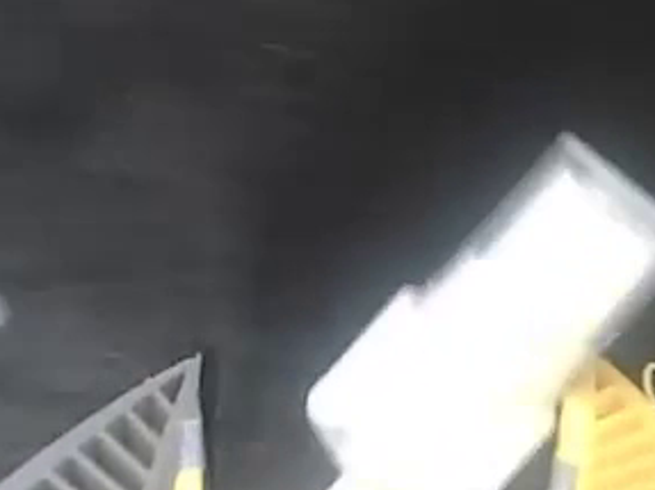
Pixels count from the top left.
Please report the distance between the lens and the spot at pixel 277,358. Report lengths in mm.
136
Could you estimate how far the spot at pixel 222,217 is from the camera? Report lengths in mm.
130
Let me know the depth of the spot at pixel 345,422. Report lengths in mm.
124
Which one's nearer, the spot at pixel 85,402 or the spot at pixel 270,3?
spot at pixel 270,3
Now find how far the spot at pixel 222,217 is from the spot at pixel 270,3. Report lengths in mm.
27
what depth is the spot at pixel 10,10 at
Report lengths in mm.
126
